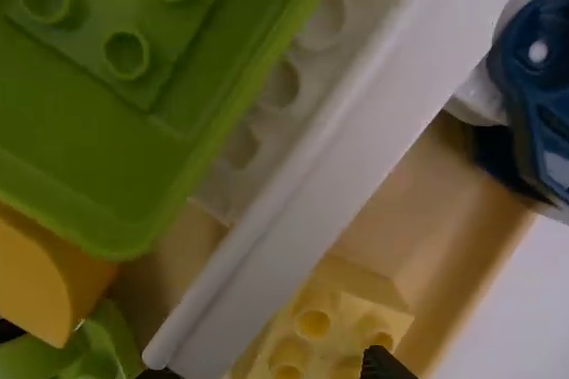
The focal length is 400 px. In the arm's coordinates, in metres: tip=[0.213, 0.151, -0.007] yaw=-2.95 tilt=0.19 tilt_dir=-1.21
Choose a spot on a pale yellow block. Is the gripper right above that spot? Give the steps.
Pale yellow block: at (319, 346)
Going straight down, the gripper lands at: (273, 371)
Error right in the picture ~ 0.011 m
Error up in the picture ~ 0.007 m
Picture right, in the arm's axes = (cos(yaw), sin(yaw)) = (cos(-2.95), sin(-2.95)) = (-0.982, -0.190)
Picture up, in the arm's axes = (-sin(yaw), cos(yaw)) = (0.190, -0.982)
Move = error right * picture right + error up * picture up = 0.011 * (-0.982, -0.190) + 0.007 * (0.190, -0.982) = (-0.009, -0.009) m
Target = tip + move = (0.213, 0.151) + (-0.009, -0.009) = (0.204, 0.142) m
Length of the move = sqrt((-0.009)**2 + (-0.009)**2) = 0.013 m
Lined up (within 0.02 m)? 0.013 < 0.02, so yes
